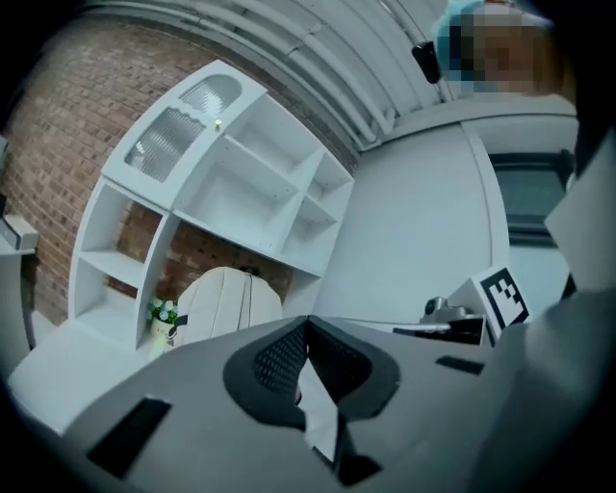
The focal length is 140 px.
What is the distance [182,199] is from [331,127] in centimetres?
140.3

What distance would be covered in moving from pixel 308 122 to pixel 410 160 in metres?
0.899

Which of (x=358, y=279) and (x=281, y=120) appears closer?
(x=281, y=120)

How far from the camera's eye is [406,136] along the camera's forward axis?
1.058m

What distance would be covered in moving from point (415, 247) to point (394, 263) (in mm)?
153

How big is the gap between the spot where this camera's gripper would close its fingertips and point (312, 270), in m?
0.593

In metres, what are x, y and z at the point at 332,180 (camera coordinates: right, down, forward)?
(0.160, -0.439, 0.923)

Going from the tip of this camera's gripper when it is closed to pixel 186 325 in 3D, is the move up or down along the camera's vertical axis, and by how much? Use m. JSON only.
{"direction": "down", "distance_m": 0.154}

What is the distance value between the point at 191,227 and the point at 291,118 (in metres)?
0.725

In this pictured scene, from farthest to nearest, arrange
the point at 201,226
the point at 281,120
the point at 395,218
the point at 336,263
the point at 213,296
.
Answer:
1. the point at 336,263
2. the point at 395,218
3. the point at 281,120
4. the point at 201,226
5. the point at 213,296

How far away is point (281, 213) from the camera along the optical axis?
66.8 centimetres

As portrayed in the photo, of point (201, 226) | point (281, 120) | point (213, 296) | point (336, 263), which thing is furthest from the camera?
point (336, 263)

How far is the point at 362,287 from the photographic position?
0.879 m

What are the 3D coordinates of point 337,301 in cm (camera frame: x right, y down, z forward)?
(20.0, 39.3, 97.0)

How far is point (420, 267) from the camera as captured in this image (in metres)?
0.670

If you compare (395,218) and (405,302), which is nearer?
(405,302)

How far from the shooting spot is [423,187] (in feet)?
2.631

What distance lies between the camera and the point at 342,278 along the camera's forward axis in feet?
3.365

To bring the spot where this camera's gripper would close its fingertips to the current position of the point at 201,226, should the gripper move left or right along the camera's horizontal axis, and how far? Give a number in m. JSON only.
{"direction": "left", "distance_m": 0.350}

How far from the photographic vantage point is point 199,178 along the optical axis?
0.481m

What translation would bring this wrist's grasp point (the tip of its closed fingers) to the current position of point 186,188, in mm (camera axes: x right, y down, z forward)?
(-411, -243, 267)

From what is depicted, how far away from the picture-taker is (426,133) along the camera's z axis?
889 millimetres

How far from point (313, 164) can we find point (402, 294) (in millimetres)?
828

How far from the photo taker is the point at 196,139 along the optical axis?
0.339m

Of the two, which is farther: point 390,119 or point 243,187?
point 390,119

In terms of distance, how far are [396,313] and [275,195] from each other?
0.901 metres

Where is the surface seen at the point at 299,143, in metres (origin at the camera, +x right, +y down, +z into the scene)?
(-0.050, -0.572, 0.719)
